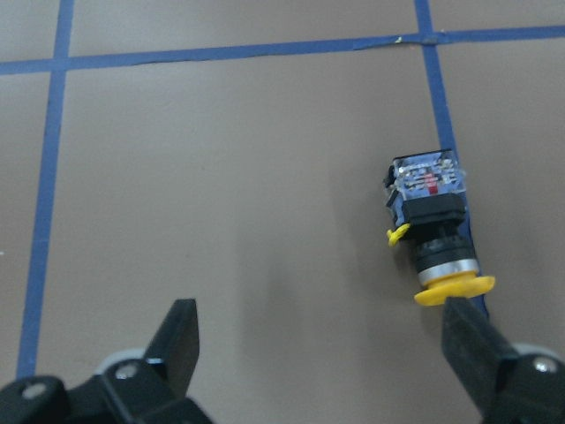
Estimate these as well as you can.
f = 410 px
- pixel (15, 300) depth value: 22.3 cm
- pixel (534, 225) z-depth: 23.7 cm
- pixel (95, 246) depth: 23.2 cm
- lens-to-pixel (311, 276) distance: 22.7 cm
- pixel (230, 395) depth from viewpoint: 20.9 cm
